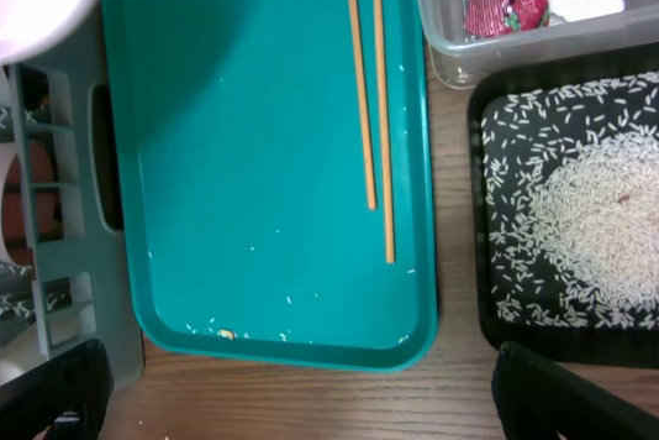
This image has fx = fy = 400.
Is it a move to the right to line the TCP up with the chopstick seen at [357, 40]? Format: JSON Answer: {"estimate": true}
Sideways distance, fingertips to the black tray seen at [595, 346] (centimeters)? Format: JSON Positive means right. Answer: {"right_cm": 20.0}
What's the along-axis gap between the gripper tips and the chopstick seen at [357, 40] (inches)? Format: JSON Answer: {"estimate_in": 10.7}
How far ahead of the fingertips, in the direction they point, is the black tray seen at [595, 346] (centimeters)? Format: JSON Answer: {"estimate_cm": 13.8}
